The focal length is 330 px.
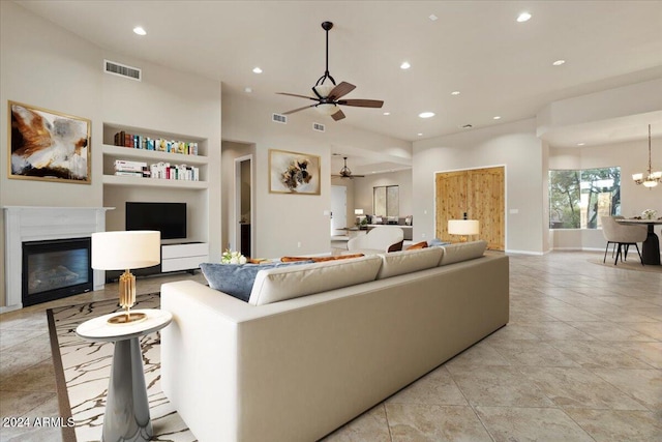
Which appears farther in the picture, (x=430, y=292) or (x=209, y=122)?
(x=209, y=122)

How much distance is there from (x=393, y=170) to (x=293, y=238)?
7.48 metres

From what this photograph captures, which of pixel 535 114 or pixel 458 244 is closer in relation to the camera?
pixel 458 244

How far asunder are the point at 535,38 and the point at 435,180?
5.90 meters

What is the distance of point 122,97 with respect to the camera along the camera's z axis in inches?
190

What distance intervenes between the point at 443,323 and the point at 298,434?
4.23 feet

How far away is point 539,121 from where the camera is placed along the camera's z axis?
766 cm

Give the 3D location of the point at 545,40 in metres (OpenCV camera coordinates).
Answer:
(2.86, -2.40, 4.41)

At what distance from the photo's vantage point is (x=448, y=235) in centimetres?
982

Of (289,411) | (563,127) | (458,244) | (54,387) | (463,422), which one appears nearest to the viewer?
(289,411)

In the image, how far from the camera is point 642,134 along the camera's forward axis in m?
7.78

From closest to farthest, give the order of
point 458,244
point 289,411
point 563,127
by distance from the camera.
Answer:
1. point 289,411
2. point 458,244
3. point 563,127

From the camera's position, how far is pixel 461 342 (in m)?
2.57

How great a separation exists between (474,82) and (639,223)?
454 centimetres

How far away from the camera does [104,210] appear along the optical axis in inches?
185

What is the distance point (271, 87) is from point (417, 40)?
2764mm

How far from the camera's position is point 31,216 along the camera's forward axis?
387 cm

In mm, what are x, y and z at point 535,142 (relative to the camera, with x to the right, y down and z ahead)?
(4993, -1922, 8086)

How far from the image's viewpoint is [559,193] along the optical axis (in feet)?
31.5

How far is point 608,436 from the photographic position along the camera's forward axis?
1.62 meters

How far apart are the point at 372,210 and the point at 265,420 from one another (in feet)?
45.6

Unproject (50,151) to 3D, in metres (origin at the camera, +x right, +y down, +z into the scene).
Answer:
(-3.51, -0.87, 4.13)
